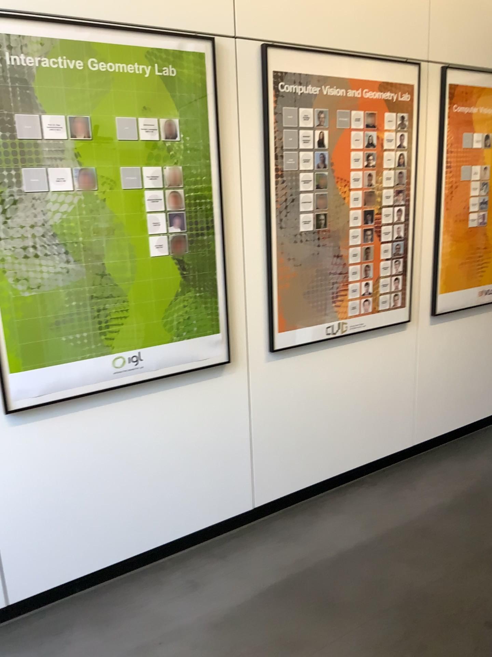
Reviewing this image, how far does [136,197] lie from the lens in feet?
6.67

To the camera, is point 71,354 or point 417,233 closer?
point 71,354

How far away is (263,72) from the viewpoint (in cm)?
225

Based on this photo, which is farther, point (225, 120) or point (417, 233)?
point (417, 233)

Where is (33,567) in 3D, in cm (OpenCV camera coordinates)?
(-82, 95, 211)

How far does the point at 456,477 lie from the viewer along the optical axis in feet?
9.82

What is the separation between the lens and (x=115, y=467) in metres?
2.22

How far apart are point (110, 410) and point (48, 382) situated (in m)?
0.29

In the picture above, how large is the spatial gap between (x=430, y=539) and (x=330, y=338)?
102cm

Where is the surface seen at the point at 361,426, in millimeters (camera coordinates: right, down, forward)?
(637, 573, 2990)

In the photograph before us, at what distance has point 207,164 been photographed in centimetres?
219

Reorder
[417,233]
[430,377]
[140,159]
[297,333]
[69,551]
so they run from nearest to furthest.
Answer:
1. [140,159]
2. [69,551]
3. [297,333]
4. [417,233]
5. [430,377]

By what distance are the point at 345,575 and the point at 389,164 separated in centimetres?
191

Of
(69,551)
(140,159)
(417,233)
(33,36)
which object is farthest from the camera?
(417,233)

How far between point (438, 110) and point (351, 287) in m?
1.05

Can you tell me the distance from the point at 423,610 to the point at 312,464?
909 mm

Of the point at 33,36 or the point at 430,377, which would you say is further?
the point at 430,377

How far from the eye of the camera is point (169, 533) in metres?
2.43

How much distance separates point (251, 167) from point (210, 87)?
353mm

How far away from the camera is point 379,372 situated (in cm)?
299

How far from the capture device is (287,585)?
7.31 feet

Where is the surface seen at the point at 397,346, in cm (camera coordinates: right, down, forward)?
(84, 14, 303)

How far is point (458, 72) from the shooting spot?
288 centimetres
